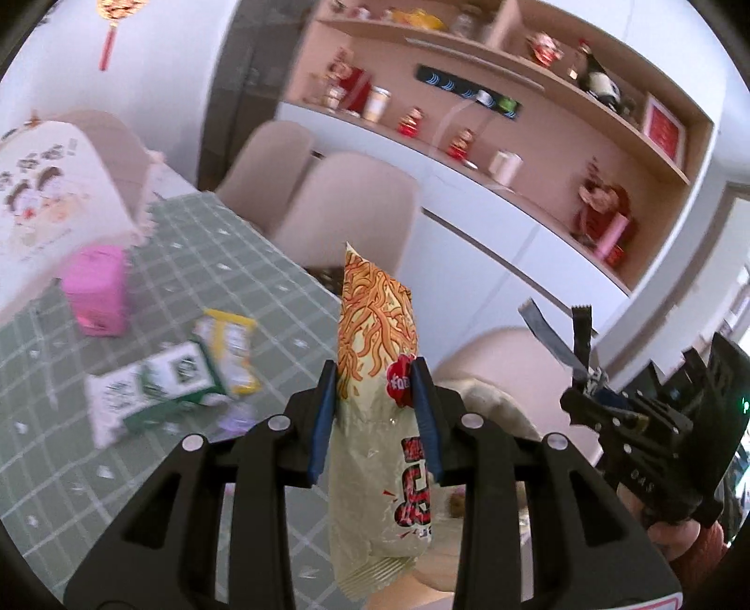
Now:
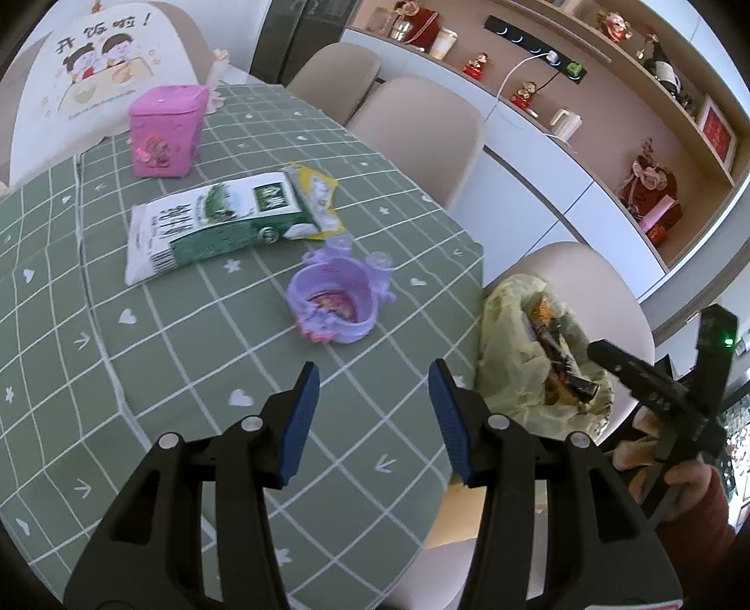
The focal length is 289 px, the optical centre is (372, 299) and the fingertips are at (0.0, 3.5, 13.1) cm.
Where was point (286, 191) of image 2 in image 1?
[199, 364]
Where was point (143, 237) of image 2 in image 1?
[98, 410]
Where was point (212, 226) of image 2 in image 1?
[146, 405]
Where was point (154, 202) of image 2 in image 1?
[100, 377]
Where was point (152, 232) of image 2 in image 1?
[103, 405]
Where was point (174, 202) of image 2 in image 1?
[114, 378]
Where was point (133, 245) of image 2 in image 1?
[93, 413]
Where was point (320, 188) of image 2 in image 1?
[235, 336]
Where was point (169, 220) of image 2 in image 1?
[114, 395]
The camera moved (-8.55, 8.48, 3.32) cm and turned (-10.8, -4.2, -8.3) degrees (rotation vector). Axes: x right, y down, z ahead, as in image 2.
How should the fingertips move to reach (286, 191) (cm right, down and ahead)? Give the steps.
Match in image 1: (199, 364)
Lens distortion: too large to triangulate
Depth ~ 23.0 cm
Right of the camera ~ -7.5 cm
Down from the camera ~ -9.4 cm
From the fingertips = (right, down, depth) - fingertips = (-7.5, -9.4, 23.0) - (0.0, 3.5, 13.1) = (-7.5, -12.9, 9.9) cm
If I closed now, would that point be between the fingertips? no
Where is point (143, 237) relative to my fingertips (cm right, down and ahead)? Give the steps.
Match in image 1: (98, 410)
Lens distortion: too large to triangulate
Depth ~ 17.0 cm
Right of the camera ~ -18.0 cm
Down from the camera ~ -4.9 cm
From the fingertips = (right, down, depth) - fingertips = (-18.0, -4.9, 17.0) - (0.0, 3.5, 13.1) = (-18.0, -8.4, 3.9) cm
If I closed now, would that point be between the fingertips? no
